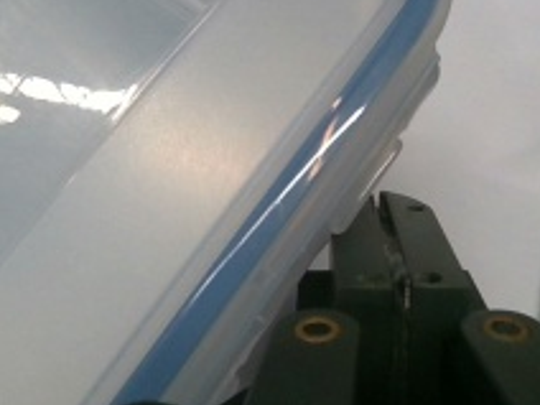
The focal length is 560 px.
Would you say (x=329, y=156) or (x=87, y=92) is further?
(x=87, y=92)

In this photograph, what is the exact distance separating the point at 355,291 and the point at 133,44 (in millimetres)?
128

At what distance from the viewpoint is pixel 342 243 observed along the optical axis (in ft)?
0.307

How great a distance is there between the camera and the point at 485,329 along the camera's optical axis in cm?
6.9

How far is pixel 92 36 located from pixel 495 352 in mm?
157

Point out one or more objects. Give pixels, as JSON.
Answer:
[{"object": "clear food container", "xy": [31, 133]}]

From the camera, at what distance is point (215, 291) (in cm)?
8.3

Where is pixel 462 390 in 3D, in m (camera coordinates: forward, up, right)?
(0.068, -0.024, 0.024)

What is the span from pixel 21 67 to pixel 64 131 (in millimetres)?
26

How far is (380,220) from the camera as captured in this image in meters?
0.114

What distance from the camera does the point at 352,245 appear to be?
3.64 inches

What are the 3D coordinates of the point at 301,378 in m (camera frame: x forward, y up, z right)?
(0.063, -0.020, 0.004)

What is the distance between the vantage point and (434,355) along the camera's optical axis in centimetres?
7.6

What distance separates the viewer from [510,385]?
0.059 meters

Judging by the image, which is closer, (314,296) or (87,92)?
(314,296)

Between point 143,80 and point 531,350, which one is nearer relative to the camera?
point 531,350

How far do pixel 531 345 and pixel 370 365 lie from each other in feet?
0.072

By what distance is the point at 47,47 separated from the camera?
0.180 metres
